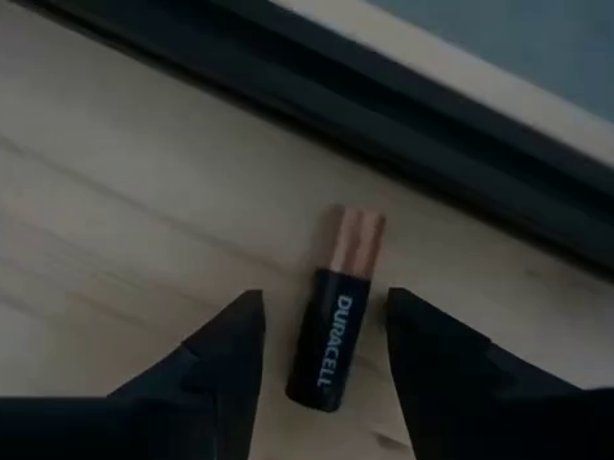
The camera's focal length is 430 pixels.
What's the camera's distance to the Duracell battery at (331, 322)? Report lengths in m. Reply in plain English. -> The camera is separated from the Duracell battery at (331, 322) by 0.103 m.
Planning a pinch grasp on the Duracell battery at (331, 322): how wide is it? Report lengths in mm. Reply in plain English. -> Edge to edge, the Duracell battery at (331, 322) spans 14 mm.
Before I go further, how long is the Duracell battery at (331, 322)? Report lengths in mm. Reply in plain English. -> The overall length of the Duracell battery at (331, 322) works out to 50 mm.
